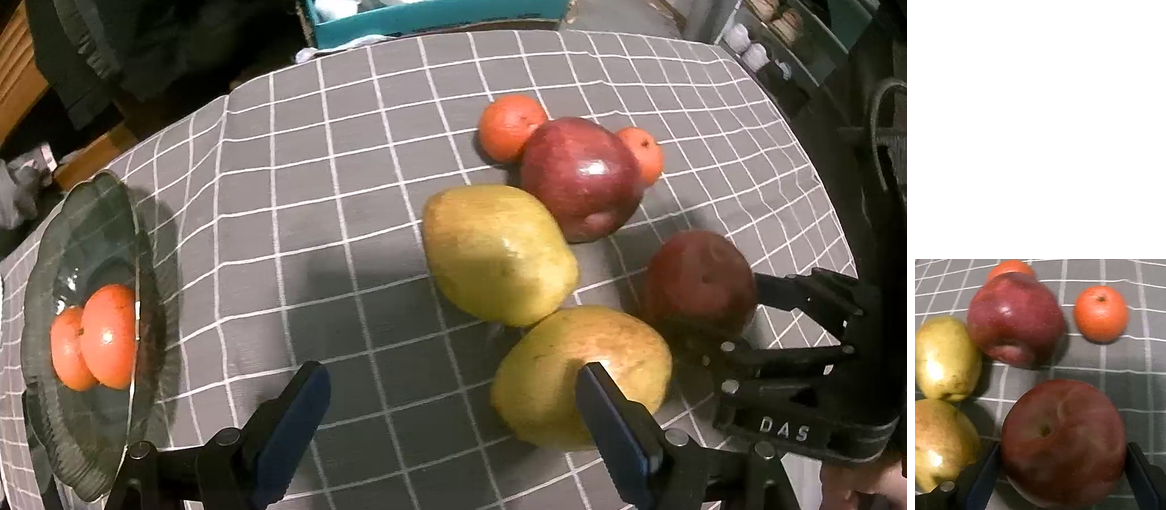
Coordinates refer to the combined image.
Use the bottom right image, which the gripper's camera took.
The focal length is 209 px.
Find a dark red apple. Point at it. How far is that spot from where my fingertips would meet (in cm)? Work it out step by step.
Where the fingertips would meet: pixel (1064, 450), depth ≈ 12.9 cm
Dark red apple: pixel (1063, 441), depth ≈ 8.6 cm
Ahead = object depth - fingertip depth = 8.6 - 12.9 = -4.3 cm
Right of the fingertips ≈ -0.1 cm
Down from the fingertips ≈ -1.6 cm
Total distance = √(ahead² + right² + down²) = √((-4.3)² + (-0.1)² + (-1.6)²) = 4.6 cm
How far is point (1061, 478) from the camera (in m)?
0.083
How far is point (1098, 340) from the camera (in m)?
0.159
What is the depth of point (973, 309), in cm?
12.1
